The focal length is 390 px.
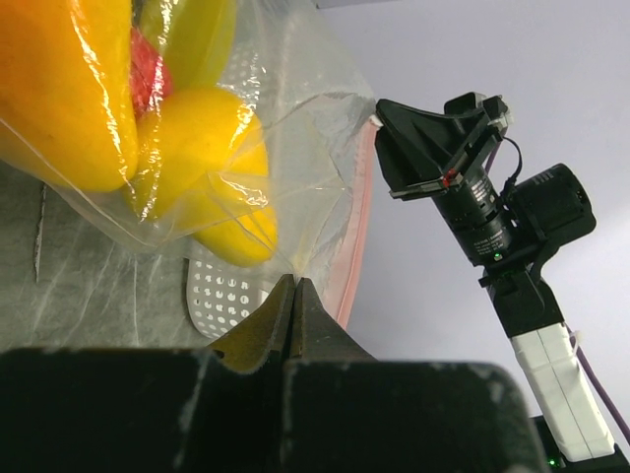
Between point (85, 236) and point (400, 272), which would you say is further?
point (400, 272)

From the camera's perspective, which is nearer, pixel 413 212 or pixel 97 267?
pixel 97 267

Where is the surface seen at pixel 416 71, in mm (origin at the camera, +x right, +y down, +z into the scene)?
(218, -353, 808)

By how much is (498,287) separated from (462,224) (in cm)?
7.7

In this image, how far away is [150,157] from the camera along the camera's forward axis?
5.64 inches

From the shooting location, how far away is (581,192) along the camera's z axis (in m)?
0.356

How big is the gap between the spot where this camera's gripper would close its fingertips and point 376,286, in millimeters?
674

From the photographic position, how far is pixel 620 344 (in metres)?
0.696

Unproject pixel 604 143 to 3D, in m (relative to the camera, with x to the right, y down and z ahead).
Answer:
(0.548, -0.180, 0.716)

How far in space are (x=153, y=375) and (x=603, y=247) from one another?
34.44 inches

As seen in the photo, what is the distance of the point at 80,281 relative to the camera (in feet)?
0.769

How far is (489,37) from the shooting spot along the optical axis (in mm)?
777

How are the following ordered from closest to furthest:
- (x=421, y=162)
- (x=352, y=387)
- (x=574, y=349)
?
(x=352, y=387) < (x=421, y=162) < (x=574, y=349)

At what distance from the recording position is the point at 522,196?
1.202 ft

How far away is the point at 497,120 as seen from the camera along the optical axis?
14.61 inches

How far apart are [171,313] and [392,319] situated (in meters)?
0.555

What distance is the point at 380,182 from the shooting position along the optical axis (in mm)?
811

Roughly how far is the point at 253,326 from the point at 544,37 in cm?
91.0

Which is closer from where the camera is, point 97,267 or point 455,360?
point 97,267

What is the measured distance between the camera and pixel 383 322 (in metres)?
0.798

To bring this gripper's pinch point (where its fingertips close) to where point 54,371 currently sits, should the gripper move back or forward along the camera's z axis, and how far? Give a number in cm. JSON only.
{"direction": "back", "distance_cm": 11.7}

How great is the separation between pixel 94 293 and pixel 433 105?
74.4 centimetres

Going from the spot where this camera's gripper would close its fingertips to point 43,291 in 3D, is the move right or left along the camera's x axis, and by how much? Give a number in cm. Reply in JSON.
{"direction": "left", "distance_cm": 14.3}

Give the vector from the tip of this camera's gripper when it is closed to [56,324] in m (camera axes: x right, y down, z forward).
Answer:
(-0.142, 0.031, 0.070)

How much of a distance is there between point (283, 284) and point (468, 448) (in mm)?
105

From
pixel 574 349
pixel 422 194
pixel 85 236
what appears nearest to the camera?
pixel 85 236

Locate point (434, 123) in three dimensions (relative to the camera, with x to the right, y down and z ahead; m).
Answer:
(0.105, -0.100, 0.333)
